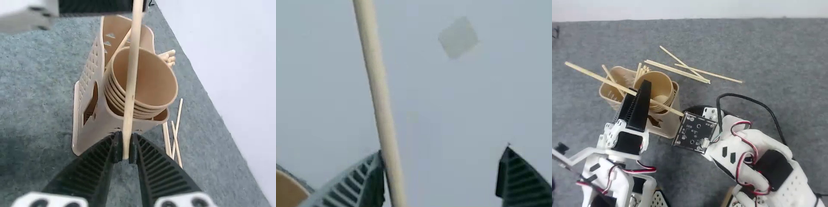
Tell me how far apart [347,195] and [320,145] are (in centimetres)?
45.4

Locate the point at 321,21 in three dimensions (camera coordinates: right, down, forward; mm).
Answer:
(-130, -116, 472)

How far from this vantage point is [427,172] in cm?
52.5

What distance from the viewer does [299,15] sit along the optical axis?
470 millimetres

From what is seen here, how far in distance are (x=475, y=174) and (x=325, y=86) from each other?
0.27m

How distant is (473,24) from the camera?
0.46 meters

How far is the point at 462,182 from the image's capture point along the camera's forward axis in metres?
0.53

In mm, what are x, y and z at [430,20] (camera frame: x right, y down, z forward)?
(23, -115, 463)

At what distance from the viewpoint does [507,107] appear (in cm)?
49.2

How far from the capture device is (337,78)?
0.50m

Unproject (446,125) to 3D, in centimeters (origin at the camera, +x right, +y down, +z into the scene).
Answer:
(4.8, 3.3, 50.2)

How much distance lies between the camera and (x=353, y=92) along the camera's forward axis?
50.5cm

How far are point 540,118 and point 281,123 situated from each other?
0.39 metres

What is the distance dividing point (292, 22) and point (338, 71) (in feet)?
0.30

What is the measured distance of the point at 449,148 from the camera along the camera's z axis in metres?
0.51

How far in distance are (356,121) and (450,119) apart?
0.14m

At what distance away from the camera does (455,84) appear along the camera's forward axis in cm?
48.5

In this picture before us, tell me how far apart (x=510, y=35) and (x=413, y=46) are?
135 millimetres
